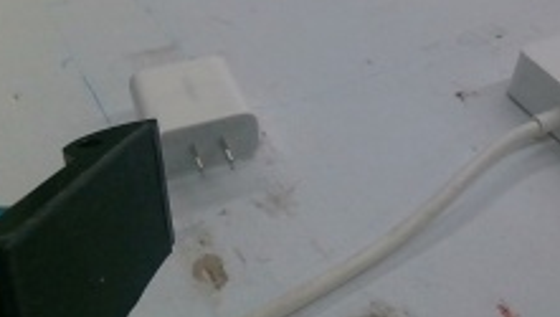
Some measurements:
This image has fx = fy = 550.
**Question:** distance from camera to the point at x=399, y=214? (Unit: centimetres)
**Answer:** 23.6 cm

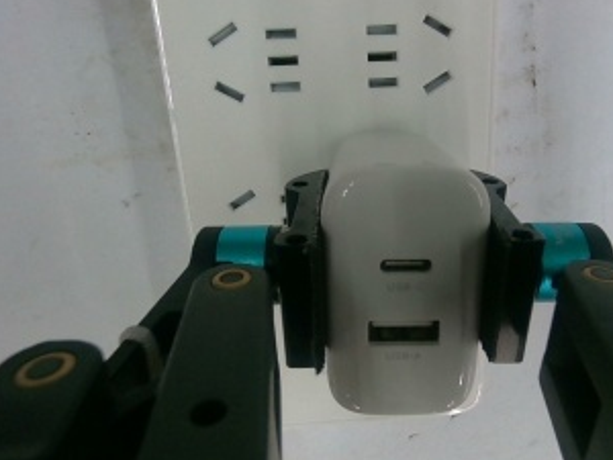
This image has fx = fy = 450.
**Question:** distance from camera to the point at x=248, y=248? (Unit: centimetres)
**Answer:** 8.2 cm

